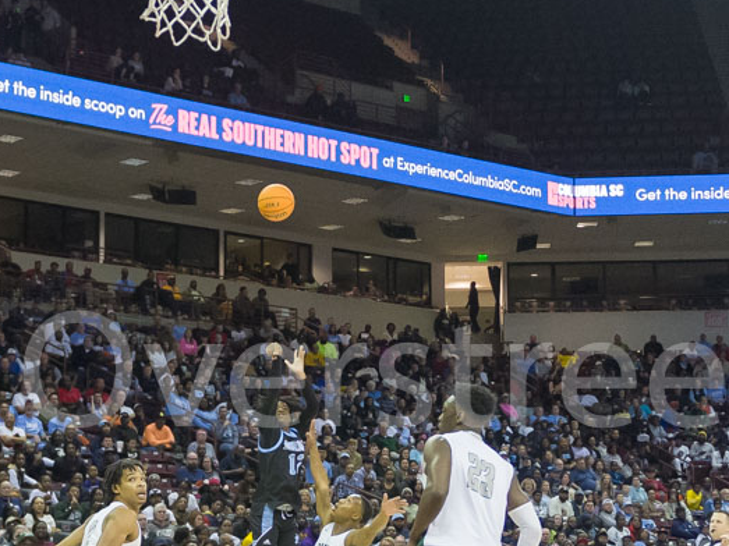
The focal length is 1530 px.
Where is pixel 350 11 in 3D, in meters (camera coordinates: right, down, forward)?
(-0.38, -6.46, 38.65)

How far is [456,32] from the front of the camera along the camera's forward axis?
39.2m

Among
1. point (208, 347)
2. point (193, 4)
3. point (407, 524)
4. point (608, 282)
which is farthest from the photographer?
point (608, 282)

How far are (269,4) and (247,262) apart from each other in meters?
6.04

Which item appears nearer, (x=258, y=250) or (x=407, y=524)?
(x=407, y=524)

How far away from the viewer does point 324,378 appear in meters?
29.4

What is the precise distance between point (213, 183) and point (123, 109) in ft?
16.3

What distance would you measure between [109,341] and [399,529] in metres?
6.83

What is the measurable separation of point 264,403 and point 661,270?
2784 cm

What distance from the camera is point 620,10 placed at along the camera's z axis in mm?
40041

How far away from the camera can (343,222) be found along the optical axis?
115 ft

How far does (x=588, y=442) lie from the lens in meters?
31.4

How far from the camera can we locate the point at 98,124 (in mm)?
26126

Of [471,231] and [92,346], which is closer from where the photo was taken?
[92,346]

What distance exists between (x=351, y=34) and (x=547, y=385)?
9.78 m

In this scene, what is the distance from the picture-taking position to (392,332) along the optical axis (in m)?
34.4

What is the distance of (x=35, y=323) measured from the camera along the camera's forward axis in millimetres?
25811

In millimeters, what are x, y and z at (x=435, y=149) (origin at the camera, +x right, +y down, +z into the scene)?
(1414, -2482, 31545)

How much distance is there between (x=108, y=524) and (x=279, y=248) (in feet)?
88.0

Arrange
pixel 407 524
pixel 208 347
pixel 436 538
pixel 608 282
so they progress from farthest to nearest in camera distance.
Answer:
pixel 608 282 → pixel 208 347 → pixel 407 524 → pixel 436 538

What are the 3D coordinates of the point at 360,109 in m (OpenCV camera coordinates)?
(-0.11, -3.61, 34.41)

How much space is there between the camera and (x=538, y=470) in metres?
27.6

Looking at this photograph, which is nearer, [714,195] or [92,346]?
[92,346]
